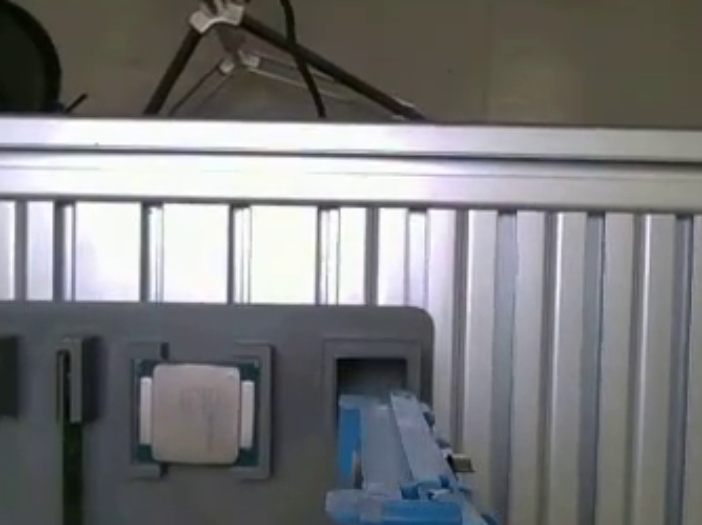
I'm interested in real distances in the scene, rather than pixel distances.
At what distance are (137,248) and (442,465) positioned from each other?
23.7cm

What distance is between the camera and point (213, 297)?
0.370m

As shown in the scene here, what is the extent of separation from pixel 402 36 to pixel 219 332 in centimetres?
91.0

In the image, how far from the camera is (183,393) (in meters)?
0.348

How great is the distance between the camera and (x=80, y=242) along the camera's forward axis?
1.215 ft

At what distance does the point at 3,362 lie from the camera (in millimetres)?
347

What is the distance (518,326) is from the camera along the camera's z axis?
37.4 cm

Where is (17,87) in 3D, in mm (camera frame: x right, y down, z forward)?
(-451, -237, 1131)

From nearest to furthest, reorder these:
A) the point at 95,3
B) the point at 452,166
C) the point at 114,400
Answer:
1. the point at 114,400
2. the point at 452,166
3. the point at 95,3

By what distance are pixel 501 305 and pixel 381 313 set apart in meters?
0.055

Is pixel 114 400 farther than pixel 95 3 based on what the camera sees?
No

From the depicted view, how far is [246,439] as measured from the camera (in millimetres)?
348

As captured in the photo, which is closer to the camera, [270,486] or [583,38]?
[270,486]

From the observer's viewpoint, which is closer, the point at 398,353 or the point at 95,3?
the point at 398,353

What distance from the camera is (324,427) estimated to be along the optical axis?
0.358m

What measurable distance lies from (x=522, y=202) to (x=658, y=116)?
91.4 centimetres

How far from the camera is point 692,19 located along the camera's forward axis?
121.0cm

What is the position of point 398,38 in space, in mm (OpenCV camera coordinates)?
(66, -312, 1192)

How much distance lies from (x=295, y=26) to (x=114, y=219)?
34.40 inches

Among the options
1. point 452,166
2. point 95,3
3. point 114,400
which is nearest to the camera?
point 114,400

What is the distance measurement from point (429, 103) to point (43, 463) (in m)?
0.923

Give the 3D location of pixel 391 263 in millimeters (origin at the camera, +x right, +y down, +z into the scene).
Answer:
(18, 1, 374)

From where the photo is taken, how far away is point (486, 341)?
1.226ft
